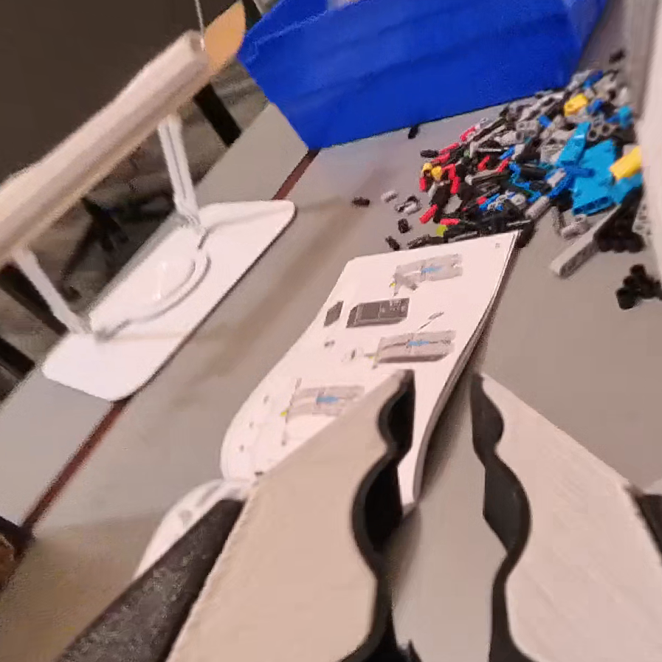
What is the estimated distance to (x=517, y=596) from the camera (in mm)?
69

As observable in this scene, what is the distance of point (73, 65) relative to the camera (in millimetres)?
437

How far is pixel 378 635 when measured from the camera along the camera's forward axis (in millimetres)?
67

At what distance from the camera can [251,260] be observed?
0.522m

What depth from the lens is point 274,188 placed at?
61.6 centimetres

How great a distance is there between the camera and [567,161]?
1.197 feet

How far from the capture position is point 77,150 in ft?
1.360
